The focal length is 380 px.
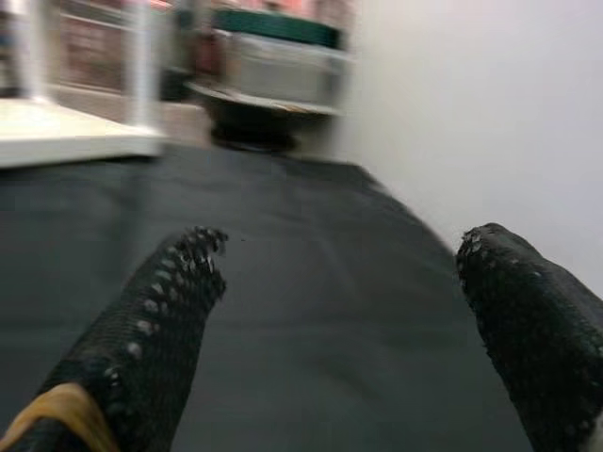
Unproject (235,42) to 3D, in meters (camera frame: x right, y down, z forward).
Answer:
(-0.171, -0.447, 0.960)

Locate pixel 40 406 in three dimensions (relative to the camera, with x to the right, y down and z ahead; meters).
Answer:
(-0.039, 0.028, 0.057)

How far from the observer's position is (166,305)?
0.232ft

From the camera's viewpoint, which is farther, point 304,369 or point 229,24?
point 229,24

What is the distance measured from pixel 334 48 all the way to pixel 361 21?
9.1 centimetres

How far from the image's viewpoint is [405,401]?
30.3cm

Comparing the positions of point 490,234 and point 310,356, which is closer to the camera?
point 490,234

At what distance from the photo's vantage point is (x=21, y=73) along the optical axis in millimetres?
883

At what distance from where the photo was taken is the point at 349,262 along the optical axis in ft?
1.625

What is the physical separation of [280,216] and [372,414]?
1.123ft

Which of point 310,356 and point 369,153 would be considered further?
point 369,153

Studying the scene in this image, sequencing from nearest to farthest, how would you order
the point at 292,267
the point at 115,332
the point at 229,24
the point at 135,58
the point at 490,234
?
the point at 115,332 → the point at 490,234 → the point at 292,267 → the point at 135,58 → the point at 229,24

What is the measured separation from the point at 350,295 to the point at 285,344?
114mm

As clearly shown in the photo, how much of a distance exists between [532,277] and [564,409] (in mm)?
22

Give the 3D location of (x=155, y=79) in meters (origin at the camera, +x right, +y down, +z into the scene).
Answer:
(-0.275, -0.264, 0.715)

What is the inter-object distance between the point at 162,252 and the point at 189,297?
11 millimetres

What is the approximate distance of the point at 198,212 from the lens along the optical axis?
546 mm

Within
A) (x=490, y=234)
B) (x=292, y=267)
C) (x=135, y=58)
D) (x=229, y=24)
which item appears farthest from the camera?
(x=229, y=24)

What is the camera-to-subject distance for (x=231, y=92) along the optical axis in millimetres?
988

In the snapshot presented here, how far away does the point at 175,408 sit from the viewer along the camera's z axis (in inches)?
2.78

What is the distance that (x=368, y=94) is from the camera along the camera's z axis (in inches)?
34.84

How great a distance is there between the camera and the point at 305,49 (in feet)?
3.075

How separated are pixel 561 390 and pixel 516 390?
12 millimetres
